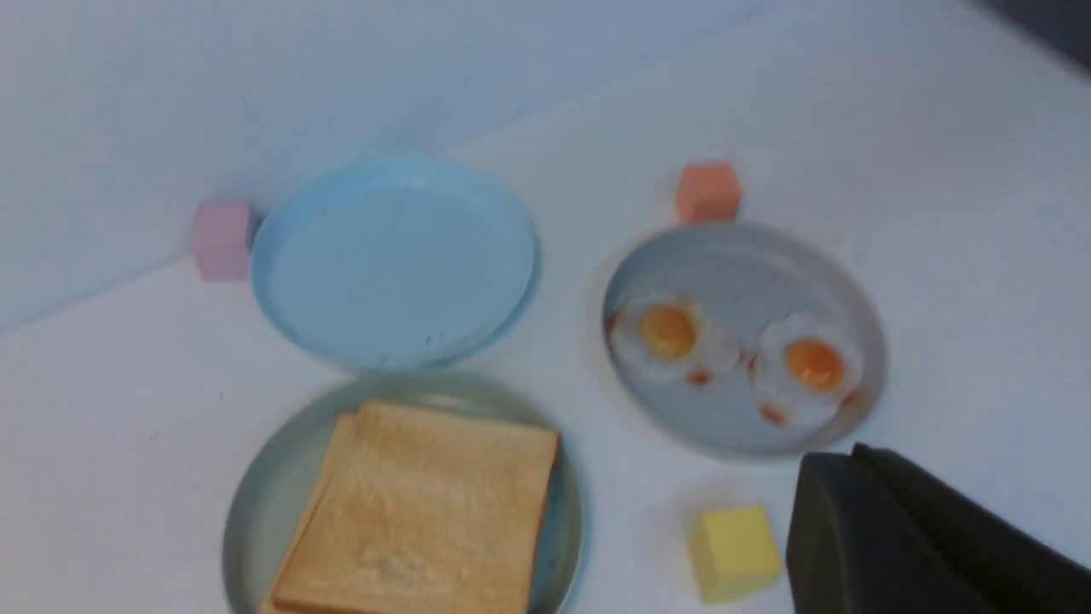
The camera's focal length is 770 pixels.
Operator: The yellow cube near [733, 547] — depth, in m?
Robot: Looks like 0.387 m.
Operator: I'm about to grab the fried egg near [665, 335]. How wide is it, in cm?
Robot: Approximately 7.6 cm.
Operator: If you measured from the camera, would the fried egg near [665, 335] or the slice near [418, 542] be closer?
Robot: That's the slice.
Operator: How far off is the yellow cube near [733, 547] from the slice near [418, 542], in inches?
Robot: It's about 6.1 in.
